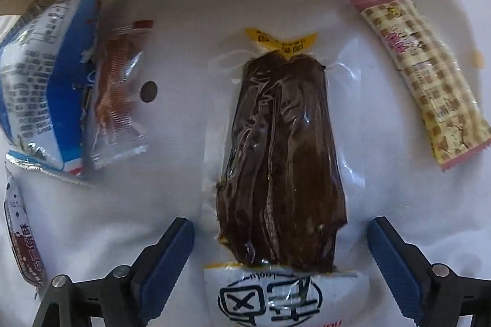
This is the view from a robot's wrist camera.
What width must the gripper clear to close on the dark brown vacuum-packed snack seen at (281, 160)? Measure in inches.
1.7
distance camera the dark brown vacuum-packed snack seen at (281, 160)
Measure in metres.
0.091
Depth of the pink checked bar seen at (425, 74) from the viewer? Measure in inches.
3.6
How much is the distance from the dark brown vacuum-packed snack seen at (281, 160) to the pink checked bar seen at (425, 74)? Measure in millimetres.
75
